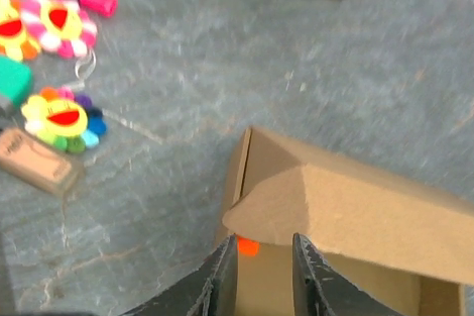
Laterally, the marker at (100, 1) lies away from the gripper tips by 18 centimetres to the left.
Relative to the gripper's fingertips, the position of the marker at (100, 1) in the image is higher.
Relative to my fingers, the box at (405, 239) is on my right.
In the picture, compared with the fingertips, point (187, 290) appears lower.
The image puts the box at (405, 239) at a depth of 22 centimetres.
